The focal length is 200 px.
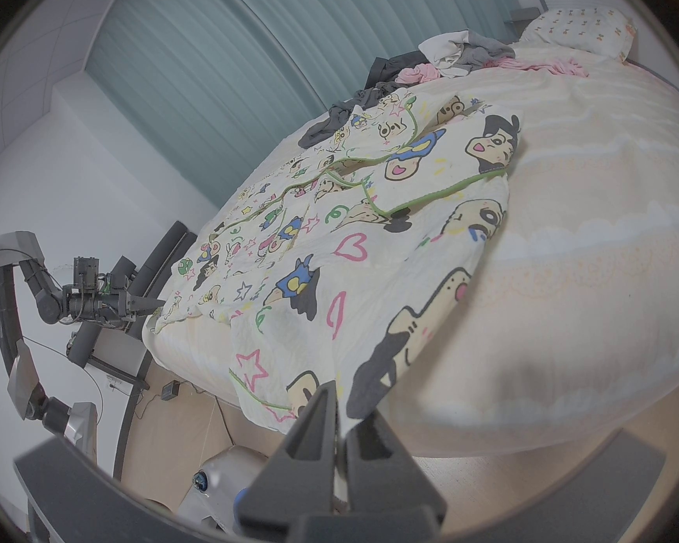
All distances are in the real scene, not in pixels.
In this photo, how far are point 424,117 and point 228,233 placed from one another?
1.127 ft

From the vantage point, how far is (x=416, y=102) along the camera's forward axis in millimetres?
163

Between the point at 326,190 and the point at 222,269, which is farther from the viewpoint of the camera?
the point at 222,269

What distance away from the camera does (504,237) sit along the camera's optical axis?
8.3 centimetres

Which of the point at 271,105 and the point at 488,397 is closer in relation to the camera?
the point at 488,397

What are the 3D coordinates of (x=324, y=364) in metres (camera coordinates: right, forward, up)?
(-0.007, 0.093, -0.045)

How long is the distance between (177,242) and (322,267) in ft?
7.43

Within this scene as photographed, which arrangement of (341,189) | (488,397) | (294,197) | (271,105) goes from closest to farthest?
(488,397)
(341,189)
(294,197)
(271,105)

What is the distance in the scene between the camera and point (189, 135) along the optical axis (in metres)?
1.42

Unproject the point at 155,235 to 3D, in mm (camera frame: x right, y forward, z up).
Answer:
(-1805, 1529, 366)

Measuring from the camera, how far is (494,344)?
6.9cm

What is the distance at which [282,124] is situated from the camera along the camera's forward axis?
1.41 metres

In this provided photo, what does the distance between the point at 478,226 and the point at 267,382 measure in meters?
0.14

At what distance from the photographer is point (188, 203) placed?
1810mm

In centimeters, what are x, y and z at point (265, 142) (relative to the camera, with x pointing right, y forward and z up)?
(-64.4, 154.3, 113.8)

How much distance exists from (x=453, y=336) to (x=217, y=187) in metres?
2.50

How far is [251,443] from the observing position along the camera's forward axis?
1.670ft

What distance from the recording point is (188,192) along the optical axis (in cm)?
180.7

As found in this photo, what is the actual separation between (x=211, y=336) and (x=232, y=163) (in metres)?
2.12

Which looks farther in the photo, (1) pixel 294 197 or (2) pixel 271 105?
(2) pixel 271 105

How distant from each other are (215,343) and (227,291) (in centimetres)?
6.0

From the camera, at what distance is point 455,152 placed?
110 mm

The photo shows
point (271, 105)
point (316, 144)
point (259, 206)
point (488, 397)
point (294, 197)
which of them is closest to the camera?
point (488, 397)
